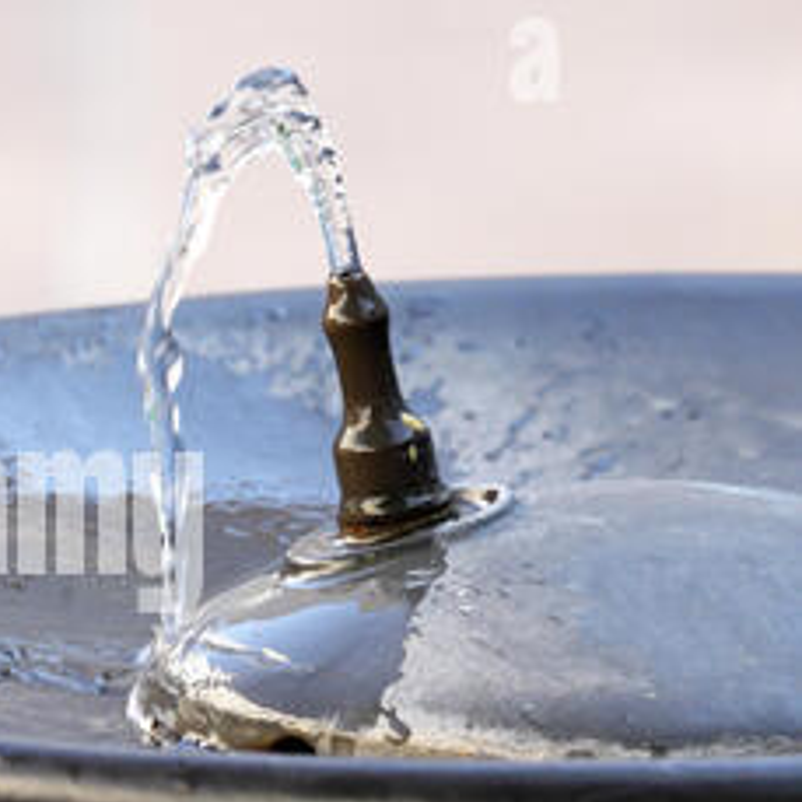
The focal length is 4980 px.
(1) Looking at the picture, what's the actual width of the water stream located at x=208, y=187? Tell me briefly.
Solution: For the water stream located at x=208, y=187, the width is 1.3 inches.
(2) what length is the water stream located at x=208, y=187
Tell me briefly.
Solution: At its longest, the water stream located at x=208, y=187 measures roughly 4.0 inches.
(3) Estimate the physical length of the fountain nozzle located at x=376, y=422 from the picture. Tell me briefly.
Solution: The length of the fountain nozzle located at x=376, y=422 is about 1.8 inches.
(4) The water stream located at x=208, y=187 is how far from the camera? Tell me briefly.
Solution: Measured from the camera, the water stream located at x=208, y=187 is 34.2 inches away.
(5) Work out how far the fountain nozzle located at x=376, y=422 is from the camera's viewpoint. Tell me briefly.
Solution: The fountain nozzle located at x=376, y=422 is at a depth of 33.3 inches.
